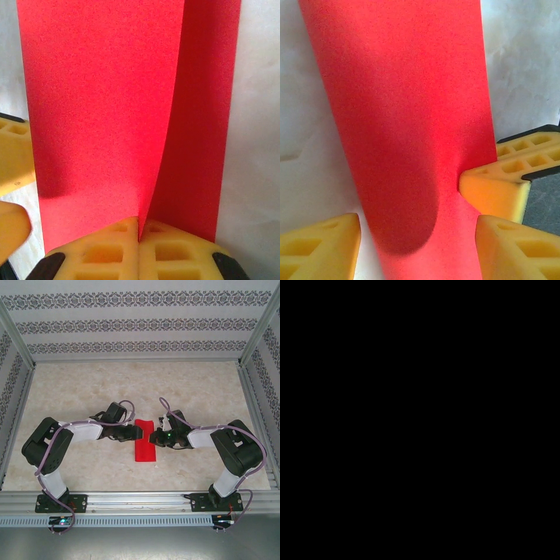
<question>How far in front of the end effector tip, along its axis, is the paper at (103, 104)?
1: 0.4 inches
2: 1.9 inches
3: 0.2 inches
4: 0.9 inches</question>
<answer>4</answer>
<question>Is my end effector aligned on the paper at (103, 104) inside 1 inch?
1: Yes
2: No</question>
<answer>2</answer>
